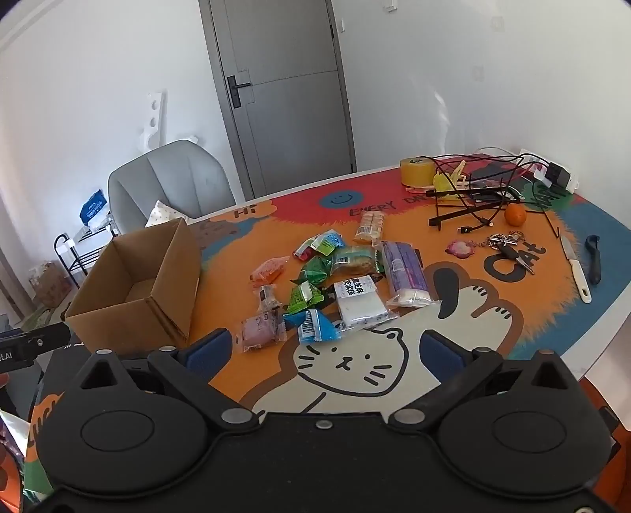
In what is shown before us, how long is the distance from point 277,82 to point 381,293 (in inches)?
71.54

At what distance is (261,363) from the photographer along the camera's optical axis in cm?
30.4

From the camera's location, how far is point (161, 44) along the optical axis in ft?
4.230

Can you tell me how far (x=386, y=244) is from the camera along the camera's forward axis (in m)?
0.398

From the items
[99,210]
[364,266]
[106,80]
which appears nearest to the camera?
[364,266]

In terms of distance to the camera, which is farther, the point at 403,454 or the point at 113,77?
the point at 113,77

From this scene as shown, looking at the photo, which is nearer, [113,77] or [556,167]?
[556,167]

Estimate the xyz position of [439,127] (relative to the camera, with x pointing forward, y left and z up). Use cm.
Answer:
(101.7, -45.2, 52.2)

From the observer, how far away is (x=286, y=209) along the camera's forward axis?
607 mm

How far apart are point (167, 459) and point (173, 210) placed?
105.9cm

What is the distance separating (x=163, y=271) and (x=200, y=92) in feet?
5.793

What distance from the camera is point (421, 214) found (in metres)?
0.507

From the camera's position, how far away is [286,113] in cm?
180.5

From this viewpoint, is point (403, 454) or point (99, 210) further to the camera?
point (99, 210)

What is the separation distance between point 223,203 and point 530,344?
103.4 centimetres

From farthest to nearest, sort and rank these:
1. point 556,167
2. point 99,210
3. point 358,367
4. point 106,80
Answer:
1. point 99,210
2. point 106,80
3. point 556,167
4. point 358,367

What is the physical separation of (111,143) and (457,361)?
2.239 m

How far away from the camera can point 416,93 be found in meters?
1.073

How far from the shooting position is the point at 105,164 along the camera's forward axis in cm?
157.6

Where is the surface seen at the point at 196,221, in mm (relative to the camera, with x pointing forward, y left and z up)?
(651, 302, 92)

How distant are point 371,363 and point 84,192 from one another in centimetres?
233.9

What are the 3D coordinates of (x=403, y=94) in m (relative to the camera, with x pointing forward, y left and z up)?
(1.164, -0.363, 0.755)

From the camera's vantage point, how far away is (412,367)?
272mm
